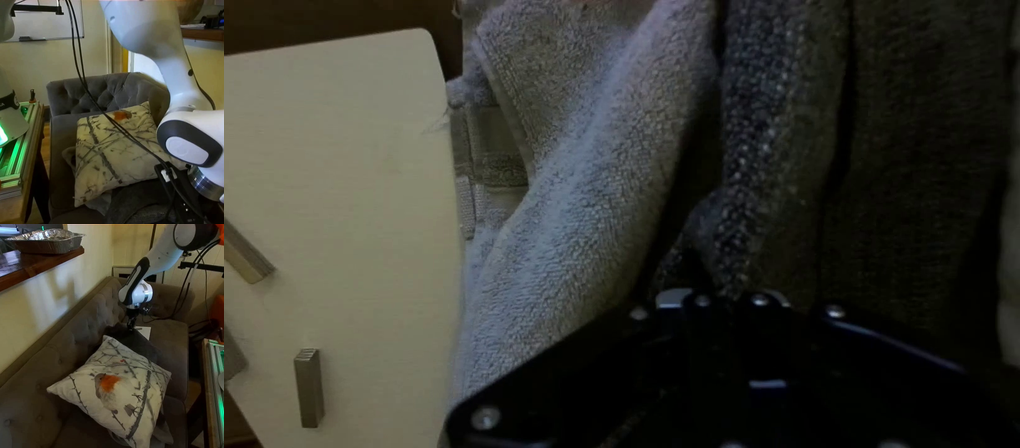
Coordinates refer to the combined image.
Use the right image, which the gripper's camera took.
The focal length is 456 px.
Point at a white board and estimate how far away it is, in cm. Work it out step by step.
Pixel: (367, 156)
Edges: (246, 238), (458, 238)
Size in pixels = 458 - 246 = 212 px
True size ≈ 12.8 cm
Distance = focal length * true size / size in pixels = 456 * 12.8 / 212 = 27.5 cm
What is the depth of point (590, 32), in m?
0.221
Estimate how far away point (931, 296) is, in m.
0.238
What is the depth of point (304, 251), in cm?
28.4
